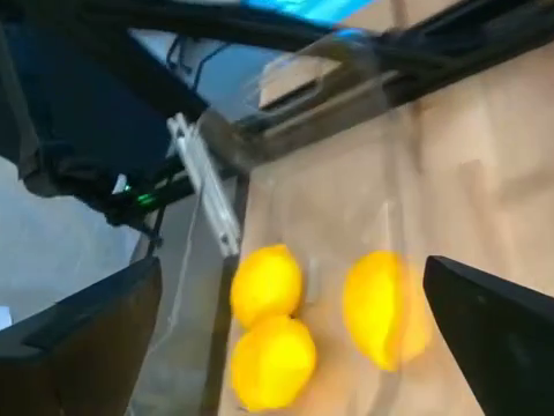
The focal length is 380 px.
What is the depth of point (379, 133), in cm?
34.6
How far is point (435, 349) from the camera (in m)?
0.23
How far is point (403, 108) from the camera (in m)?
0.34
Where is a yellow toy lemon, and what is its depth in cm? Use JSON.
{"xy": [275, 354], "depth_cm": 23.9}
